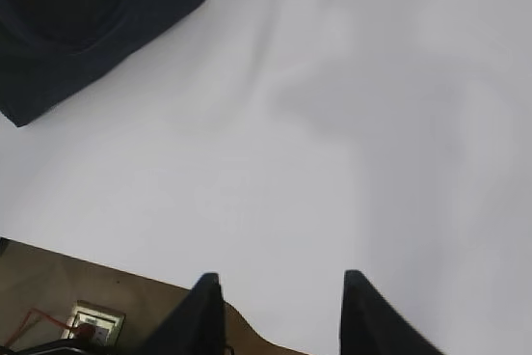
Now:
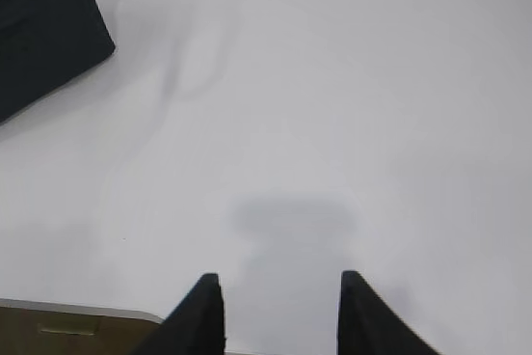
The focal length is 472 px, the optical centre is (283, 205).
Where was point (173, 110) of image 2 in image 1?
[261, 84]
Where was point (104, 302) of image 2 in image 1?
[185, 283]
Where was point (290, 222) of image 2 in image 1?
[354, 232]
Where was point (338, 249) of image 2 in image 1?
[394, 268]
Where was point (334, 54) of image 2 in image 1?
[443, 27]
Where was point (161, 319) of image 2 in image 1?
[230, 306]
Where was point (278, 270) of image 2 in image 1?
[334, 279]
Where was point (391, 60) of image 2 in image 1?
[505, 43]
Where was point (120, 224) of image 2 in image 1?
[203, 209]
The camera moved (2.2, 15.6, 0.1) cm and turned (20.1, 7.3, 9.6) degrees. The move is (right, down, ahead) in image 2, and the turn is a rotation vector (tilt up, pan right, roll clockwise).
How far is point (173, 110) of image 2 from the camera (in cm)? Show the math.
Same point in image 1: (261, 84)
Lens distortion: small
With the camera's turn undone = (261, 84) rotated by (-20.1, -7.3, -9.6) degrees = (195, 262)
Parallax in y = 262 - 110 = 152 px
Pixels from centre = 262 - 205 = 57 px
Depth = (focal length × move down - pixels from centre × move ahead) / parallax = (472 × 15.6 - 57 × 0.1) / 152 = (7363.2 - 5.7) / 152 = 7357.5 / 152 = 48.4 cm
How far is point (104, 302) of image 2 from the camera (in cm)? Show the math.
Same point in image 1: (185, 283)
Lens distortion: small
With the camera's turn undone = (185, 283) rotated by (-20.1, -7.3, -9.6) degrees = (134, 503)
Parallax in y = 503 - 302 = 201 px
Pixels from centre = 503 - 205 = 298 px
Depth = (focal length × move down - pixels from centre × move ahead) / parallax = (472 × 15.6 - 298 × 0.1) / 201 = (7363.2 - 29.8) / 201 = 7333.4 / 201 = 36.5 cm
